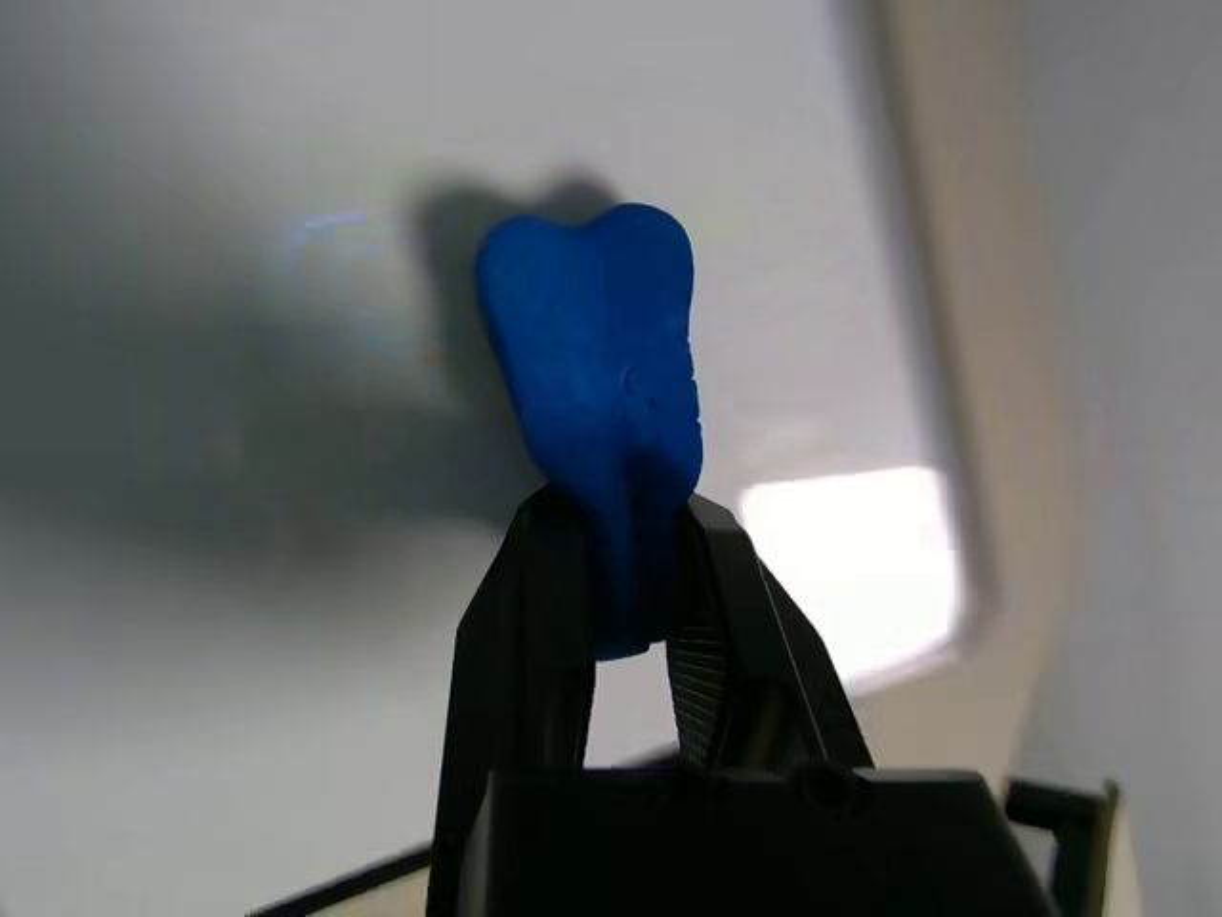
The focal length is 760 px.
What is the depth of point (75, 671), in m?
0.134
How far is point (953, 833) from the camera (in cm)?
6.6
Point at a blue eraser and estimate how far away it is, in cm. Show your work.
Pixel: (587, 304)
Endpoints: (580, 227), (628, 654)
Size in the image = sqrt((628 - 580)**2 + (654 - 227)**2) = 430 px
Physical size ~ 7.2 cm
Depth = focal length * physical size / size in the image = 760 * 7.2 / 430 = 12.7 cm
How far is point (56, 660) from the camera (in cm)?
13.2
